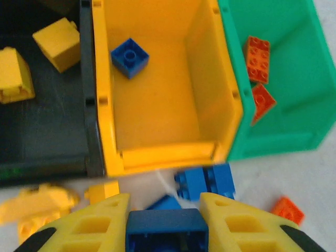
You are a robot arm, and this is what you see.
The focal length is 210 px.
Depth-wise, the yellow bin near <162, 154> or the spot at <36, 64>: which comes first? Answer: yellow bin near <162, 154>
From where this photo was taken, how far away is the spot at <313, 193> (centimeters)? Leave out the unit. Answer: 26.4
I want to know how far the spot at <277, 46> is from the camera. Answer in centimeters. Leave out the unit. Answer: 27.4
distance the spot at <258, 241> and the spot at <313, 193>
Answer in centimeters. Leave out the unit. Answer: 27.2
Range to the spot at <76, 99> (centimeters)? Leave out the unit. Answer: 22.8
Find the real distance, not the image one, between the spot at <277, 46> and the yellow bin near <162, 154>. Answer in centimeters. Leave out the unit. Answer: 21.9
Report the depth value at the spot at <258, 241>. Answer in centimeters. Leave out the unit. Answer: 5.6
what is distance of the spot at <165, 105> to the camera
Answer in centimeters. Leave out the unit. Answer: 24.7
